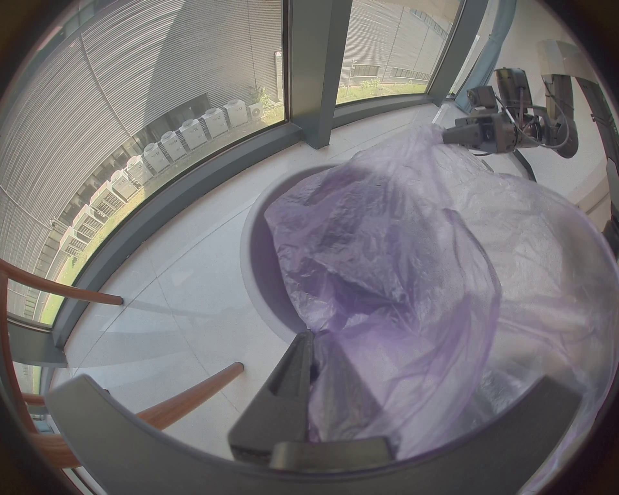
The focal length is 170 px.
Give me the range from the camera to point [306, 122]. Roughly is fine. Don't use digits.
Forty-seven centimetres
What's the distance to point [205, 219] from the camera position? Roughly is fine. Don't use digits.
Forty-two centimetres
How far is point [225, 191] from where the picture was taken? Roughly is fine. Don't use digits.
Forty-six centimetres
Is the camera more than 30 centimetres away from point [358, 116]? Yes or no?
Yes
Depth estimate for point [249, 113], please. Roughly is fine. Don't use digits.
Forty-two centimetres
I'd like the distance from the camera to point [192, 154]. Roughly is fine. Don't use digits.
Forty centimetres
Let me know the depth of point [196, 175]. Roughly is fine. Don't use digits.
Forty-two centimetres
